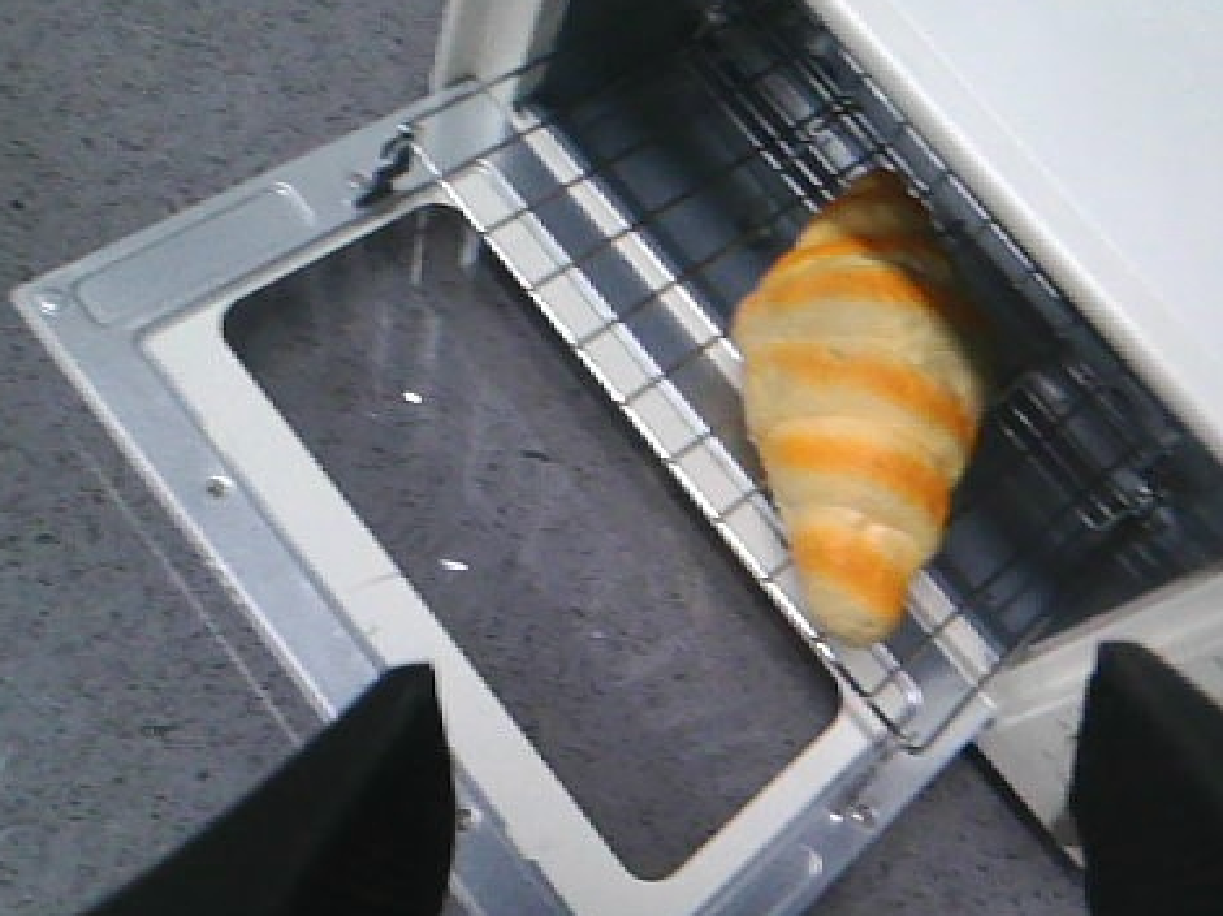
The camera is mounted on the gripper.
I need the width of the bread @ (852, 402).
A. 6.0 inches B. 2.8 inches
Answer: B
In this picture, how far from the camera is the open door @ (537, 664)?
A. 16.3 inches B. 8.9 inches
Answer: A
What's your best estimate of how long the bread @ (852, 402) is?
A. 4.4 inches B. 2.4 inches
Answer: A
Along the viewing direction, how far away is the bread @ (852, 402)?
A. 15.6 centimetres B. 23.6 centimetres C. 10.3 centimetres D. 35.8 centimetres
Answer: D
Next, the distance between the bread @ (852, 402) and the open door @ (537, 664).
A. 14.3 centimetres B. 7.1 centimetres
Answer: A
